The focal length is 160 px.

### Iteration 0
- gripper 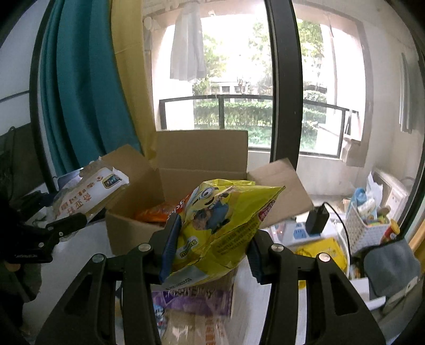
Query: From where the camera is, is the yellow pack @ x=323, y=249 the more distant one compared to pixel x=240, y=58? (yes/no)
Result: No.
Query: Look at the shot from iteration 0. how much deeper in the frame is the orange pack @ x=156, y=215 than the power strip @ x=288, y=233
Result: Just about 3.0 in.

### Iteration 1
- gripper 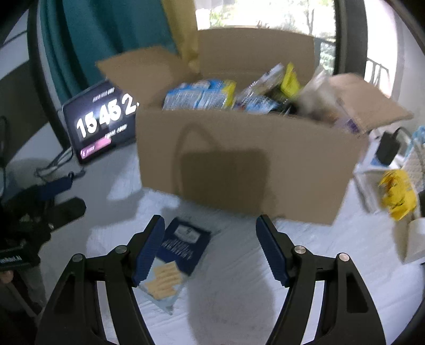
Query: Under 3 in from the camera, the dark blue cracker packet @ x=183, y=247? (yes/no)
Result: No.
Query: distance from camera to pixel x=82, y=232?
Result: Approximately 7.7 in.
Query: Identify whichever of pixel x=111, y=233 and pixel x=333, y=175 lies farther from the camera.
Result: It would be pixel x=111, y=233.

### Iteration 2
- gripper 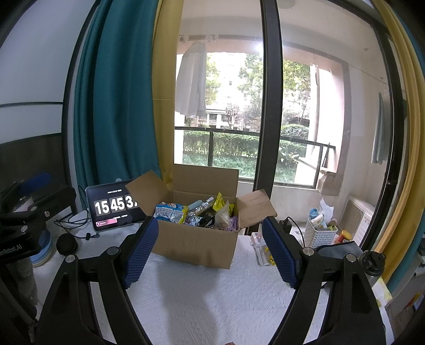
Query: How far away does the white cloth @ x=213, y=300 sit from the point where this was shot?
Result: About 12.4 in.
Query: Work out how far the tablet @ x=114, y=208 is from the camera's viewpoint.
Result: I'd estimate 21.8 in.
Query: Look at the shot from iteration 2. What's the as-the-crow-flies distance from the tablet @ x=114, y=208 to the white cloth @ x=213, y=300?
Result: approx 19.1 in
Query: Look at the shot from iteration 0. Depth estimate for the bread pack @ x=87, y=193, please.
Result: It's 6.1 in away.
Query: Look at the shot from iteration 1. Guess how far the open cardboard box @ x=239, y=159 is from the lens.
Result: 6.3 in.
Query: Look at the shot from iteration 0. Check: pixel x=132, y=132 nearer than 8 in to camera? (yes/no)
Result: No.
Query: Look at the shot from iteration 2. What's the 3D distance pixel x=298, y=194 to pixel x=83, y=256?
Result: That's roughly 88.7 in.
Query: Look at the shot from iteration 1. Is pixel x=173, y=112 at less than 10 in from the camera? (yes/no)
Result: Yes.
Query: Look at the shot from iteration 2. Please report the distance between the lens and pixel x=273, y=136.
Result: 23.3 in or so.
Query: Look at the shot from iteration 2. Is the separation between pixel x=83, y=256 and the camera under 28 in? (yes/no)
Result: Yes.
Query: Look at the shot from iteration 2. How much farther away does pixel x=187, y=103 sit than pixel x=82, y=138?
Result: I'd say 29.3 in.
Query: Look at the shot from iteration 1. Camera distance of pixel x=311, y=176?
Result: About 5.7 in from the camera.
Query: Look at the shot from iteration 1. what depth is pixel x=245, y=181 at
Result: Pixel x=245, y=181 sits about 6.6 in away.
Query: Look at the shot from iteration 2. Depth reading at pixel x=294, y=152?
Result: 76.5 in from the camera.
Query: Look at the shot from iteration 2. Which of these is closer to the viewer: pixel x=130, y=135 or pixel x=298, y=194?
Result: The closer one is pixel x=130, y=135.
